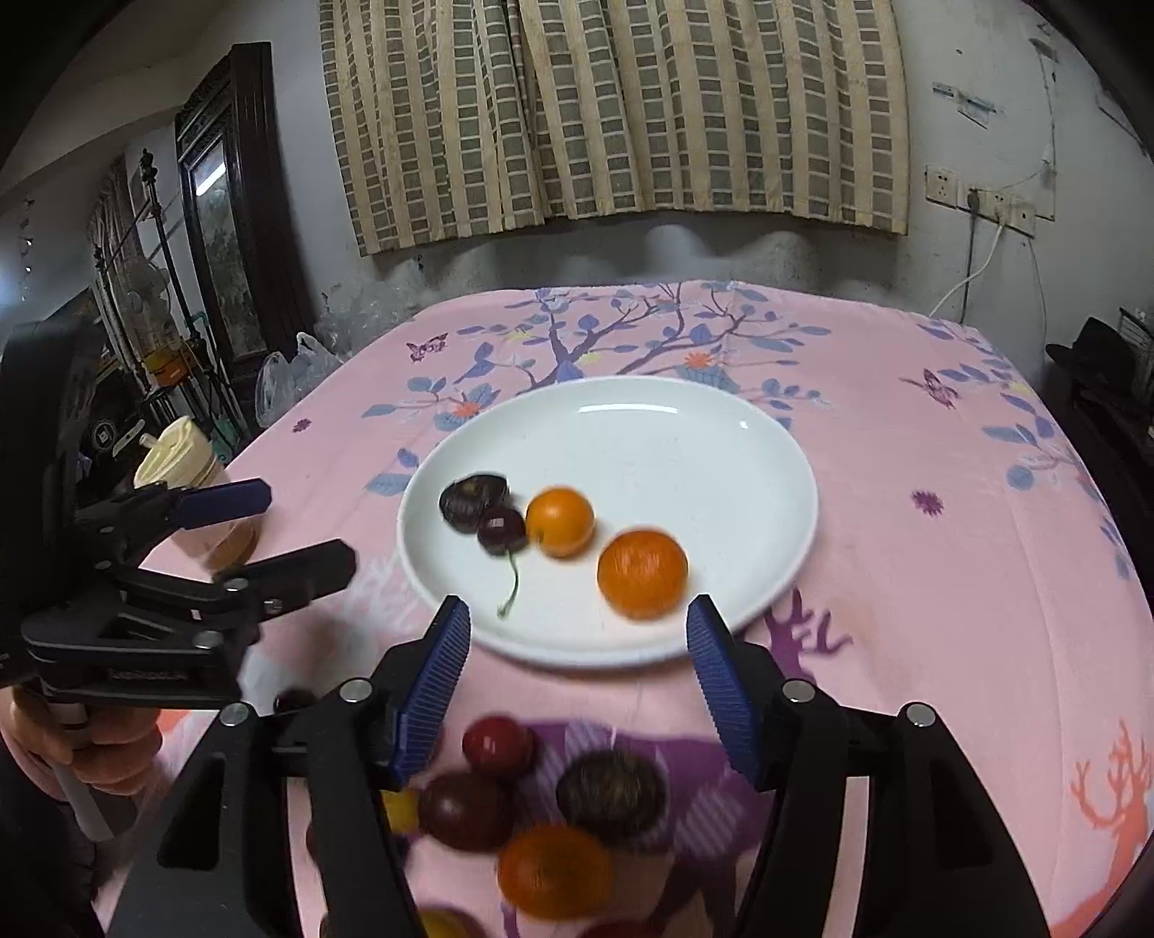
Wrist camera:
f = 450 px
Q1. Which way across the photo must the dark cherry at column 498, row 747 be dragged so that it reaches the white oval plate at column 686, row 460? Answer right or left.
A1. Right

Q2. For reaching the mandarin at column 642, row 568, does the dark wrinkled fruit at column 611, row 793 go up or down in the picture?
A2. Up

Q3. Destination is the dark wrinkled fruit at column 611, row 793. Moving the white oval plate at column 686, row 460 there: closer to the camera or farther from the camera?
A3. Closer

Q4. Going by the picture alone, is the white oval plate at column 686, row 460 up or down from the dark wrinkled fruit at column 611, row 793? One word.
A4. Up

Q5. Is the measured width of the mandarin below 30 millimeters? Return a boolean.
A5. False

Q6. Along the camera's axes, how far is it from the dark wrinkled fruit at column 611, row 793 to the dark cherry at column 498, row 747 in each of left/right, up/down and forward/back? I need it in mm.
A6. 45 millimeters to the left, 11 millimeters up, 17 millimeters forward

